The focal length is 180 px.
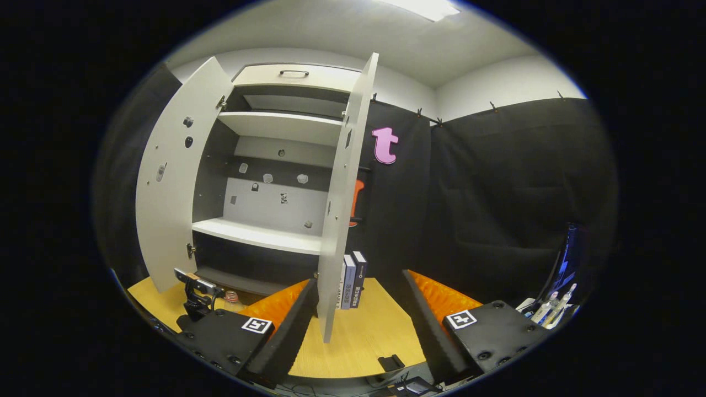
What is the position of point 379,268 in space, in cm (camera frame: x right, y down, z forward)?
(16.7, 48.8, 107.9)

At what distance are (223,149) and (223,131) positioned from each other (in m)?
0.091

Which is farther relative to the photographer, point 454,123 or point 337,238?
point 454,123

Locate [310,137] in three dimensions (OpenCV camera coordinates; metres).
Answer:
(-0.185, -0.320, 0.698)

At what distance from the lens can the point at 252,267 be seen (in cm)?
63.0

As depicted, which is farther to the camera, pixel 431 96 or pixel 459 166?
pixel 431 96

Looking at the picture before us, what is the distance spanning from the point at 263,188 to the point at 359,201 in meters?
0.547

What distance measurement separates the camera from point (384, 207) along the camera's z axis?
42.85 inches

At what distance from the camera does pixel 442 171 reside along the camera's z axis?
1.117 metres

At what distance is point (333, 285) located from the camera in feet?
0.949

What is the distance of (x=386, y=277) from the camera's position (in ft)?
3.588

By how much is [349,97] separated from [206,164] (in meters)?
0.590

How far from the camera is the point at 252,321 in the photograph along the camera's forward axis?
0.062 m

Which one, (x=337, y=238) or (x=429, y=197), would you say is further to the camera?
(x=429, y=197)

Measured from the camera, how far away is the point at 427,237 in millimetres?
1130

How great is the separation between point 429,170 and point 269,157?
1.051 meters

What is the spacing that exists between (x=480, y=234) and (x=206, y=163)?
1.374 meters

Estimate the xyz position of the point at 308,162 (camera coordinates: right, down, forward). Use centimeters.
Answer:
(-21.1, -21.0, 78.7)

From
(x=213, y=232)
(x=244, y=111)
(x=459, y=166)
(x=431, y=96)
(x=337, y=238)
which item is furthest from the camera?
(x=431, y=96)

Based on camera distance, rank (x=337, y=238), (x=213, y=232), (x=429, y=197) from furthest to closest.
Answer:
(x=429, y=197) > (x=213, y=232) > (x=337, y=238)

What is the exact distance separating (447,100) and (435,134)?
1.298 meters

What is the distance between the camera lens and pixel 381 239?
1.080 meters

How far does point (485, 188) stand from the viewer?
84.1 centimetres
